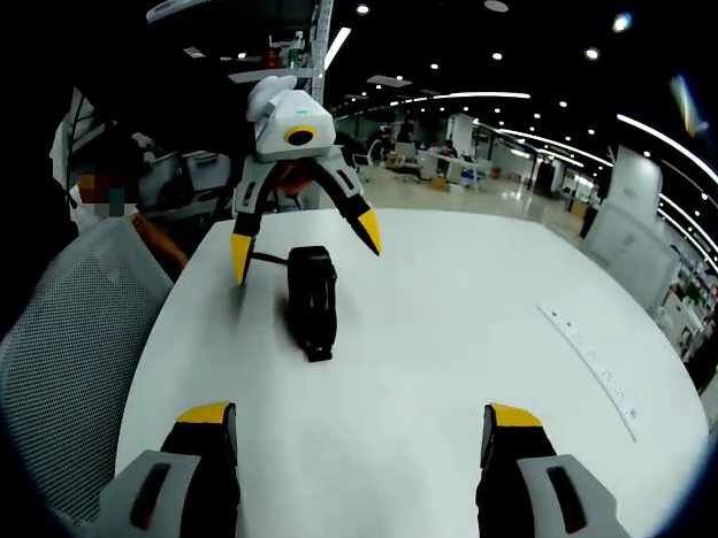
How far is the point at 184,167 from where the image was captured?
916 mm

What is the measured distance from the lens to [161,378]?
0.173m

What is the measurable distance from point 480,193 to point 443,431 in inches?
186.37

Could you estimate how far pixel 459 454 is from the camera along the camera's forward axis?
5.74 inches

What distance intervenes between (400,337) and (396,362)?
0.036 meters

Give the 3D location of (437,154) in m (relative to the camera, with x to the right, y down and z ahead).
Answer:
(1.445, -2.148, 4.015)

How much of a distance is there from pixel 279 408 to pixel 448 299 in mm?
257

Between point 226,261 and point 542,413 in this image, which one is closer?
point 542,413

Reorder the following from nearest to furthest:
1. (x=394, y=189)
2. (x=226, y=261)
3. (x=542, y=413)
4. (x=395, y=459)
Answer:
1. (x=395, y=459)
2. (x=542, y=413)
3. (x=226, y=261)
4. (x=394, y=189)

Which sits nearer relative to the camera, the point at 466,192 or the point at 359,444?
the point at 359,444

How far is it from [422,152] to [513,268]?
4.380 metres

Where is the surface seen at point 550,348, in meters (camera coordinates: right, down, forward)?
(0.267, 0.106, 0.249)

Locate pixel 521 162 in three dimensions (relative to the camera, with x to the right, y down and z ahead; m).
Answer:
(3.745, -2.556, 4.356)

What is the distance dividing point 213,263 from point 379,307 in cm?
28.7

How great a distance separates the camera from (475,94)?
407.9cm

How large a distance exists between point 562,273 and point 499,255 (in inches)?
7.83

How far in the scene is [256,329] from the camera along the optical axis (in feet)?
0.833

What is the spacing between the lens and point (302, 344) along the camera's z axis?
0.242 metres

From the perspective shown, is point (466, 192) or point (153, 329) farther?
point (466, 192)

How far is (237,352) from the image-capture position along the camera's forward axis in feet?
0.730

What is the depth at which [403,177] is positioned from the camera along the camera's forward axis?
14.009 feet

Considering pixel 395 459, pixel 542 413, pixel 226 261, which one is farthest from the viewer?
pixel 226 261

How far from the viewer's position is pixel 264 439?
149 millimetres
